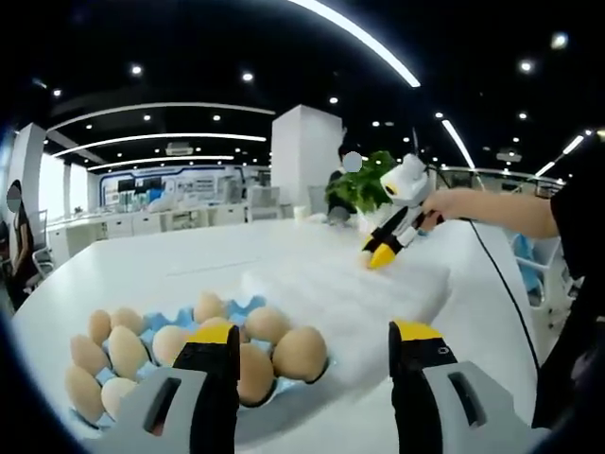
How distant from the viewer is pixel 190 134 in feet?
13.11

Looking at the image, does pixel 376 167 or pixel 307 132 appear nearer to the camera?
pixel 376 167

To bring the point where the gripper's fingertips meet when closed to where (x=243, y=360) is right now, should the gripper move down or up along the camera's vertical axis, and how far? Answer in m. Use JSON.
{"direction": "down", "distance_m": 0.035}

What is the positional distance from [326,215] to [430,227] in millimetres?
772

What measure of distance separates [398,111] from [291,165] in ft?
8.26

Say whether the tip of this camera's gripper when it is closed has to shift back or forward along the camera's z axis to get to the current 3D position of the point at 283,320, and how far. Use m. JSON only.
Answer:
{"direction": "forward", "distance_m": 0.051}

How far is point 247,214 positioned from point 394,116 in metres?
3.61

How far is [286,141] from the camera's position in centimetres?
357.5

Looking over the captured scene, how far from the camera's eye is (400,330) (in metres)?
0.09

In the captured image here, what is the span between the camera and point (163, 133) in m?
3.55

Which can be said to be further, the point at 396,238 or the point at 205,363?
the point at 396,238

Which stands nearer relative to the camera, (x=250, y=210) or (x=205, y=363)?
(x=205, y=363)

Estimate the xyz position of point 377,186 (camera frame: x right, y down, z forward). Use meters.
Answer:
(0.247, -0.165, 0.693)

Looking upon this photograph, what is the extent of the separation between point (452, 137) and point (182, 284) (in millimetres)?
5802

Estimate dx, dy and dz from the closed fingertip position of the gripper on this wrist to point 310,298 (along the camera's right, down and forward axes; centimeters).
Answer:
(0.3, 3.1, 11.4)

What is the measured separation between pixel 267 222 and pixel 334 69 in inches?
108.76

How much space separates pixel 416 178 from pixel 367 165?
49.1 centimetres

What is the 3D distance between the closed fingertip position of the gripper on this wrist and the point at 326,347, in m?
0.06

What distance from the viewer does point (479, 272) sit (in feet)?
1.09

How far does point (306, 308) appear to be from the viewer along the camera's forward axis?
0.700 feet

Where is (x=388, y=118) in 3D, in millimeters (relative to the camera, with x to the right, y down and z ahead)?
(1738, -2489, 3674)

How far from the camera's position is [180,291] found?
0.928ft

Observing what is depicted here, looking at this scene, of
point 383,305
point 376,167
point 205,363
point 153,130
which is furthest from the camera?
point 153,130

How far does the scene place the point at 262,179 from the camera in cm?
573.9

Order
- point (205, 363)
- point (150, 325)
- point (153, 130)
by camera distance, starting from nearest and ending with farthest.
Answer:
point (205, 363) < point (150, 325) < point (153, 130)

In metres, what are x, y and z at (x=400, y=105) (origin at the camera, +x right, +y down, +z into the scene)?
(1.773, -2.480, 3.085)

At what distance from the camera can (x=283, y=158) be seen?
3.72m
